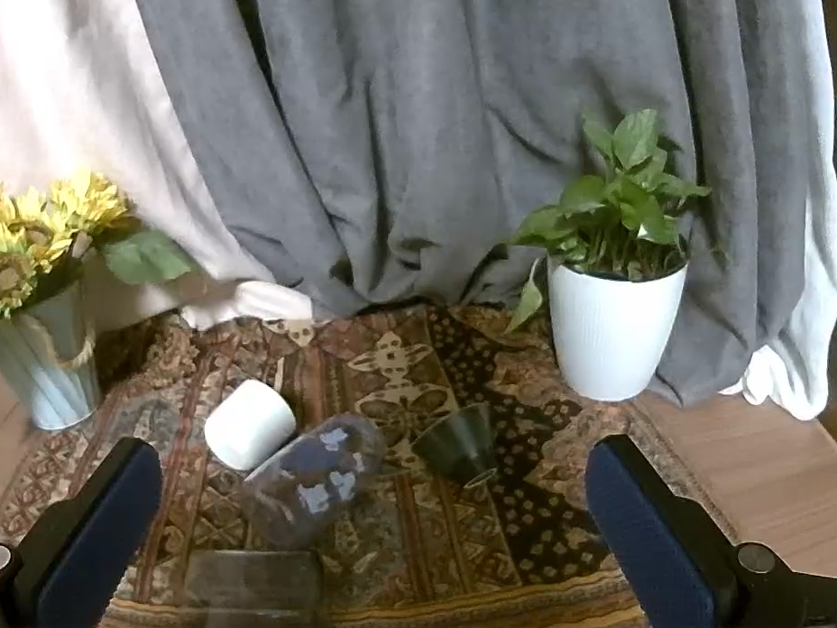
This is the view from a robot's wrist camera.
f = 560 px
Since the dark green cup won't move, the sunflower pot at (53, 362) must go to the right in the image to meet it.
Vertical direction in the photo, the dark flat case at (258, 587) to the white plant pot at (612, 321): up.
Along the image's vertical axis, the dark flat case at (258, 587) is displaced from the sunflower pot at (53, 362) in this direction: down.
Since the dark green cup won't move, the white plant pot at (612, 321) must go to the left in the image to meet it.
In the photo, the sunflower pot at (53, 362) appears, relative to the dark flat case at (258, 587), more to the left.
the depth move for the dark flat case at (258, 587) to reach the sunflower pot at (53, 362), relative to the camera, is farther
